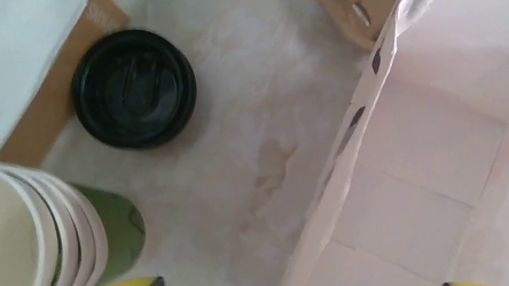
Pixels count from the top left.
What 3D move in camera directions (left/right, up/down, forward/back) takes the brown box located at (x=33, y=137) to the position of the black lid located at (x=135, y=91)?
right: 7.2cm / up: 3.6cm / forward: 1.3cm
Based on the image, is the black lid more than 5cm across? (yes/no)
yes
